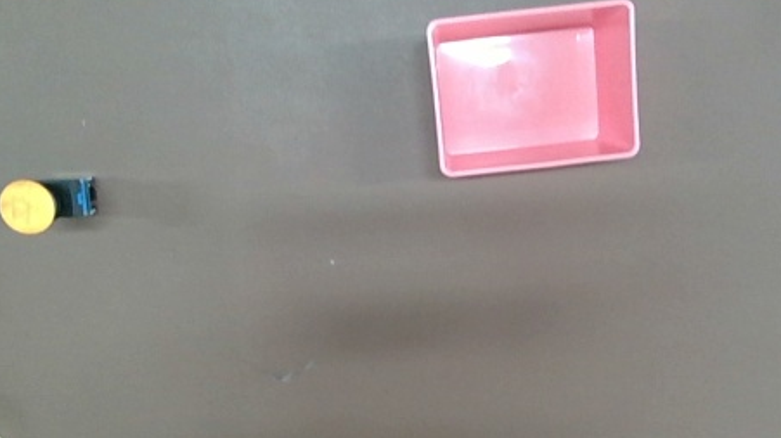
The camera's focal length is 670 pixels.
How much jaw opening does the yellow cap require? In centimetres, please. Just the number.
Answer:
4.0
